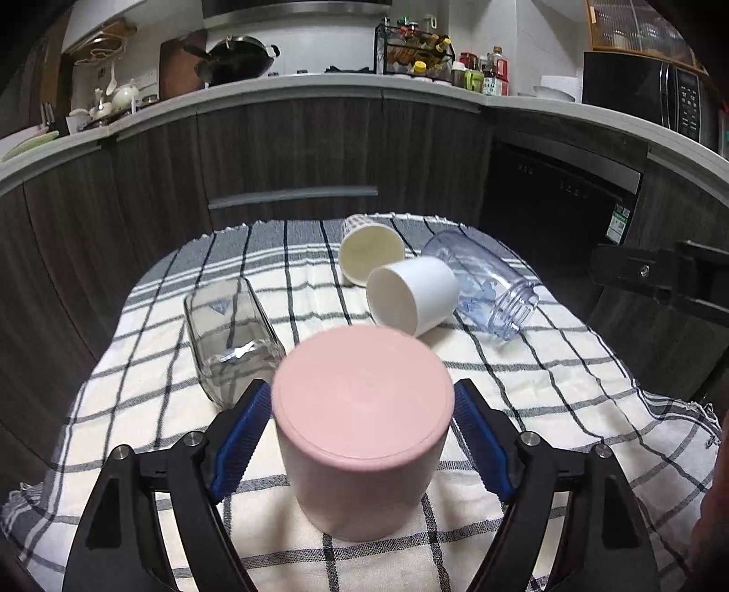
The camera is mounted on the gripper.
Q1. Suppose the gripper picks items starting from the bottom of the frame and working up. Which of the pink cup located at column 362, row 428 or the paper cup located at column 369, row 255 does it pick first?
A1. the pink cup

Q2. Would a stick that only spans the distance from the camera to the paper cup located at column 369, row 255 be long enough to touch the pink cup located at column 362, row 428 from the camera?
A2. yes

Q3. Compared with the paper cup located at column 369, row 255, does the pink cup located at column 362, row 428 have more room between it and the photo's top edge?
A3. yes

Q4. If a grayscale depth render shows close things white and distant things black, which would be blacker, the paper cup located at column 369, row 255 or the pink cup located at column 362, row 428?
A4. the paper cup

